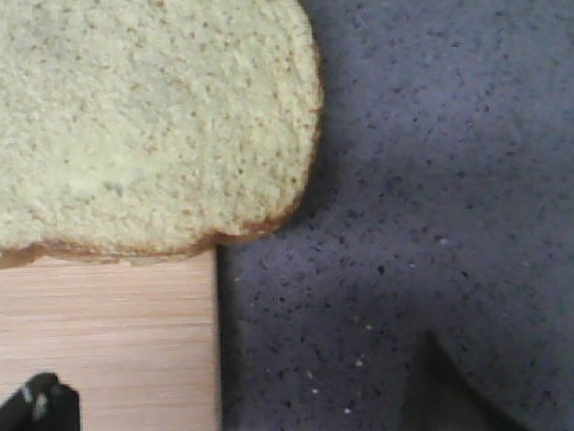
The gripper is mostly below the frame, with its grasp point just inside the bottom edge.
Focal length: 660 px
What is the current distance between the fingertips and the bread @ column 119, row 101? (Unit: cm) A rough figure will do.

14 centimeters

